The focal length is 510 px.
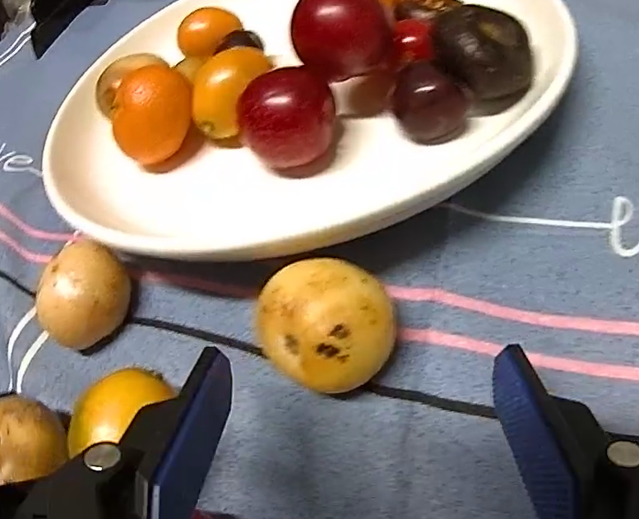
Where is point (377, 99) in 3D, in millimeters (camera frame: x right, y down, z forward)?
(24, -69, 210)

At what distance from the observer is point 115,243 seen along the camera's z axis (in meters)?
0.16

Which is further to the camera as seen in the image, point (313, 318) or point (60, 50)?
point (60, 50)

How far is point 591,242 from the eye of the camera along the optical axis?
0.15m

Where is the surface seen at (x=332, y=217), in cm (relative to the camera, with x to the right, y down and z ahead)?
(0.4, -1.1, 13.8)

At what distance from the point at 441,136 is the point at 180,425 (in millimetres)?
142

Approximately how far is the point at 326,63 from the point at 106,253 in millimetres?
111

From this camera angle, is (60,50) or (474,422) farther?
(60,50)

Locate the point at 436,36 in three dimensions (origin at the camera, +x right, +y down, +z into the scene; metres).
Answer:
(0.045, -0.087, 0.181)

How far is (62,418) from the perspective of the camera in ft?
0.54

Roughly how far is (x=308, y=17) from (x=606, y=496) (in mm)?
180

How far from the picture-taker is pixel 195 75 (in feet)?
0.74

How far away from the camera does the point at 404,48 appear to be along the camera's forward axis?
19.7cm

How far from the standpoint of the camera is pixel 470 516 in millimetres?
114

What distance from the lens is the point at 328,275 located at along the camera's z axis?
0.446 feet

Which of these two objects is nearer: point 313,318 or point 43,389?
point 313,318

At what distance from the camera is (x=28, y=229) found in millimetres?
236

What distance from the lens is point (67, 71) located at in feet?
1.13

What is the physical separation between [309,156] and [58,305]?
11.0 centimetres

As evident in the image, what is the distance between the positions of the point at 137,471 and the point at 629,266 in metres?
0.15

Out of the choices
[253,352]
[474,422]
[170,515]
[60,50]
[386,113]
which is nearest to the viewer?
[170,515]

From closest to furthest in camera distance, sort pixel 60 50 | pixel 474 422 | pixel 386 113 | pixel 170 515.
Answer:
1. pixel 170 515
2. pixel 474 422
3. pixel 386 113
4. pixel 60 50

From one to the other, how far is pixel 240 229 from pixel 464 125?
96 mm
